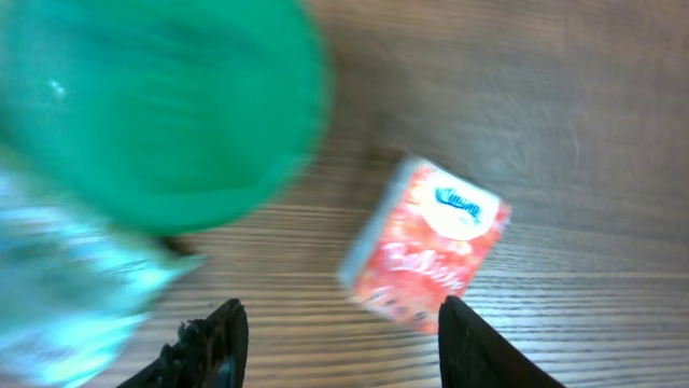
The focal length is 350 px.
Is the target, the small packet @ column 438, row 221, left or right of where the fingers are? Confirmed: right.
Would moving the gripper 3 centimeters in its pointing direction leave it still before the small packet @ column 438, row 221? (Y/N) Y
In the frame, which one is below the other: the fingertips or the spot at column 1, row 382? In the frame, the spot at column 1, row 382 is below the fingertips.
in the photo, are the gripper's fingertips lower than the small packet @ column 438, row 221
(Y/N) Y.
